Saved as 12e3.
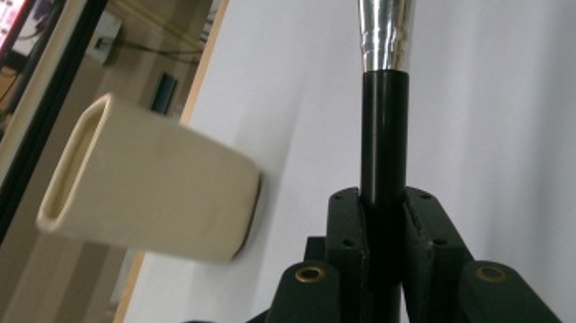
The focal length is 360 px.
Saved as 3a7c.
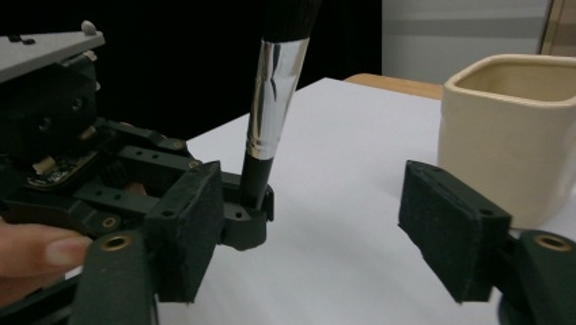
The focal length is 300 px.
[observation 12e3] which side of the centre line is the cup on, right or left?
Left.

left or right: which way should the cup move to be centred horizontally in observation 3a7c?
Left.

